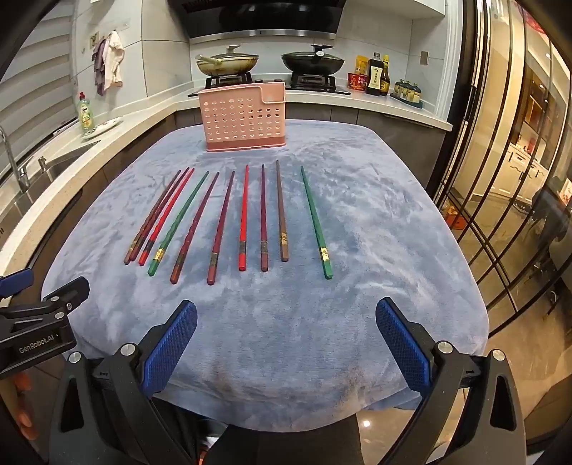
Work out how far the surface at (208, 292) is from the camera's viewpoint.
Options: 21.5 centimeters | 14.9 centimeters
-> 21.5 centimeters
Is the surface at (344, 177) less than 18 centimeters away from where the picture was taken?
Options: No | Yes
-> No
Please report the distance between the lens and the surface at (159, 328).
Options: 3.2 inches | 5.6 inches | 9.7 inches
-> 3.2 inches
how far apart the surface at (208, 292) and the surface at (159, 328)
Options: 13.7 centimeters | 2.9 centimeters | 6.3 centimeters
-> 13.7 centimeters
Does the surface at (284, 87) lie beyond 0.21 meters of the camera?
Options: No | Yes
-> Yes
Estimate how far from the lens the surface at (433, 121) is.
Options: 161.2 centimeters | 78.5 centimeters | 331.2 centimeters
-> 78.5 centimeters
